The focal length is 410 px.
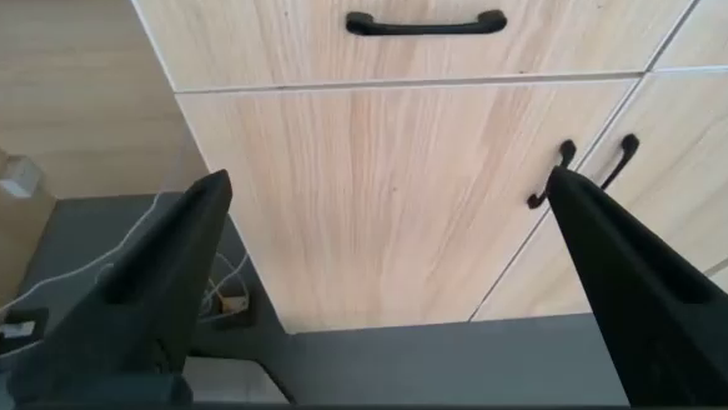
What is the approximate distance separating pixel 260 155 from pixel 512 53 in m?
0.295

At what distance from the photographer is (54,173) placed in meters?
1.124

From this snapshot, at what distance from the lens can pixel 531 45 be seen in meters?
0.382

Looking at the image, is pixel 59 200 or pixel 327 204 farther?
pixel 59 200

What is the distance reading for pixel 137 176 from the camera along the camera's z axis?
1173 mm

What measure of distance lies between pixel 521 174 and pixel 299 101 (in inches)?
13.46

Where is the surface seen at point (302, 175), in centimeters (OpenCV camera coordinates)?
(-7.9, -3.8, 52.8)

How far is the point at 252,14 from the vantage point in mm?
321

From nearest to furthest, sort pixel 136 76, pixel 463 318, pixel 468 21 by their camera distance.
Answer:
1. pixel 468 21
2. pixel 136 76
3. pixel 463 318

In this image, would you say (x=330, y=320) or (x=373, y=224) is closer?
(x=373, y=224)

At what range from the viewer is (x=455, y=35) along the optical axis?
0.361m

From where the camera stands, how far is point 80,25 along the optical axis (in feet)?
2.501

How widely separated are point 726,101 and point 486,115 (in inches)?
11.96

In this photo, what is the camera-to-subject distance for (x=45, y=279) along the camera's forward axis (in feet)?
3.651

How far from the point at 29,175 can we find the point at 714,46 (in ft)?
4.774

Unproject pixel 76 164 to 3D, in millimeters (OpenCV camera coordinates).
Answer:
(-785, -111, 1102)

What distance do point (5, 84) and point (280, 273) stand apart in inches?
28.96

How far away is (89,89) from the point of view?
89.0cm

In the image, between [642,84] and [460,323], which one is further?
[460,323]

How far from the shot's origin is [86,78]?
2.834ft

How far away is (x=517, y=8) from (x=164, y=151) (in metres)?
0.999

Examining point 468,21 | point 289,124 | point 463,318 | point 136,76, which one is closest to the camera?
point 468,21

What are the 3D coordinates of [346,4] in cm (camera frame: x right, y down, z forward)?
(-1.4, -16.1, 32.4)
